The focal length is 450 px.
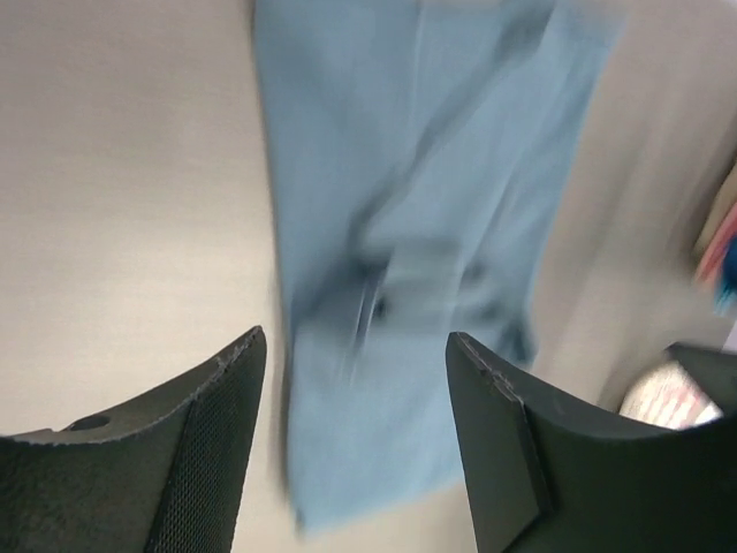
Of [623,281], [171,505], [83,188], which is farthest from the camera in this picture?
[623,281]

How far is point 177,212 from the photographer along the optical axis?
25.0 centimetres

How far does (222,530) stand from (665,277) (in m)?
0.547

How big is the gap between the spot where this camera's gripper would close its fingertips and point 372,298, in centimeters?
15.7

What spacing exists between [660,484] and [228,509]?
3.57 inches

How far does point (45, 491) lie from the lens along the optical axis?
49 millimetres

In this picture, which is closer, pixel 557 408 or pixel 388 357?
pixel 557 408

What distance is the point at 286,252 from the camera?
11.30 inches

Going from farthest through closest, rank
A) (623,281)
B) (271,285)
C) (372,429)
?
(623,281), (372,429), (271,285)

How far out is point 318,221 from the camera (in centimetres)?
29.0

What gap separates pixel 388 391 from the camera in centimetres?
35.4

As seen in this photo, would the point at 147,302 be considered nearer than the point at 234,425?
No

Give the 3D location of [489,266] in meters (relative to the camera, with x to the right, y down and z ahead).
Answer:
(0.099, -0.010, 0.371)

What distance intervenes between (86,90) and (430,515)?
458 mm

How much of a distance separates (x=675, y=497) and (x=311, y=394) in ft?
0.984

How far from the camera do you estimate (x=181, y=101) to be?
23.2 centimetres

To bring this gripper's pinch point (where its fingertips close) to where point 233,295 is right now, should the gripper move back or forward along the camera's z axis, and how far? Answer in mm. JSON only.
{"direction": "forward", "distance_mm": 133}

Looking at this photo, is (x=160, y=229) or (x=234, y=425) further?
(x=160, y=229)

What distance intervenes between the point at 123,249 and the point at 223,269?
0.055 metres

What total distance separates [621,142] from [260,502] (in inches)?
16.81

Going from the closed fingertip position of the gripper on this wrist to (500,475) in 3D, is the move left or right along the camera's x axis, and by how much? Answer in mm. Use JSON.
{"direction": "right", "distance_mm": 30}

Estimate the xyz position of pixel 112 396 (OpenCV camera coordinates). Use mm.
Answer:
(-155, 71, 270)

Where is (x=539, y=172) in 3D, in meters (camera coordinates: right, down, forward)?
(0.136, -0.086, 0.361)

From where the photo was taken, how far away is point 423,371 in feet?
1.197

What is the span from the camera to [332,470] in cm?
36.0

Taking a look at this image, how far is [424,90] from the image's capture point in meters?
0.291

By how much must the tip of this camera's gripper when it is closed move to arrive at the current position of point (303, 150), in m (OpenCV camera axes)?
(-0.036, -0.095, 0.120)
